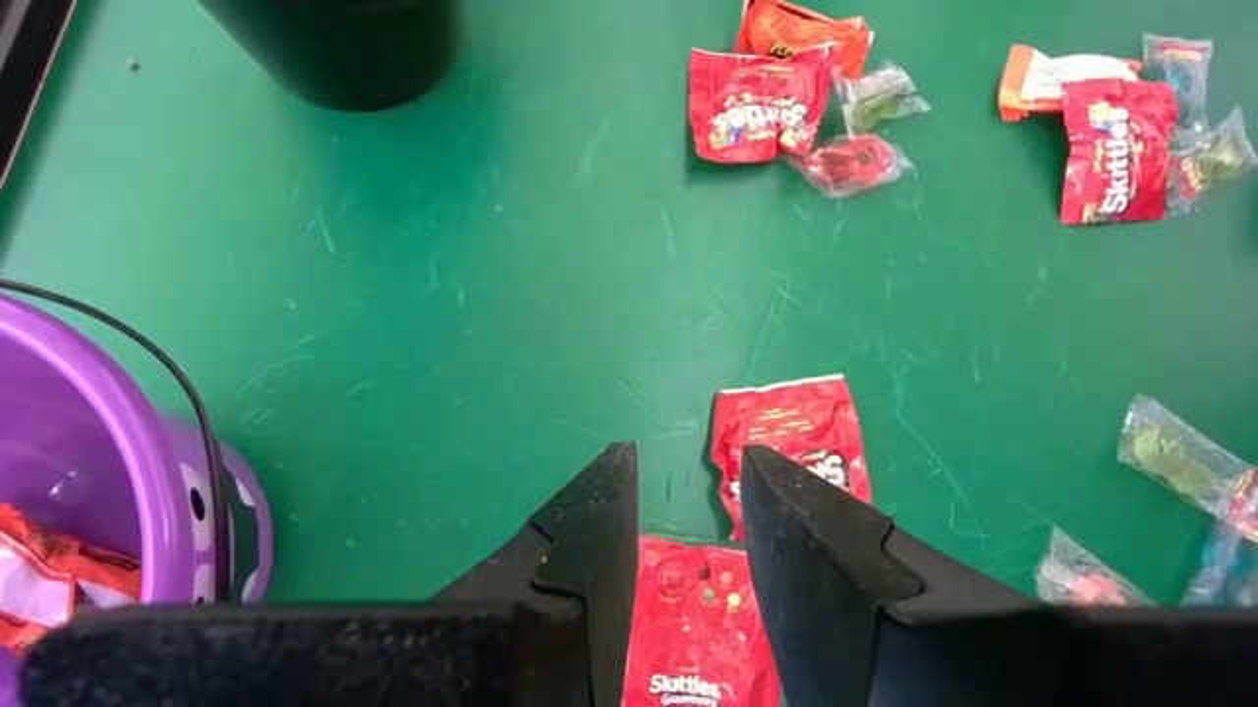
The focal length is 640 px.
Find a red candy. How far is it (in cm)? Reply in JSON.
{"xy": [1121, 110], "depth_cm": 35.1}
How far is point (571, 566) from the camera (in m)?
0.064
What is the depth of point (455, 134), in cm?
32.9
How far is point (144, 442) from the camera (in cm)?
16.3
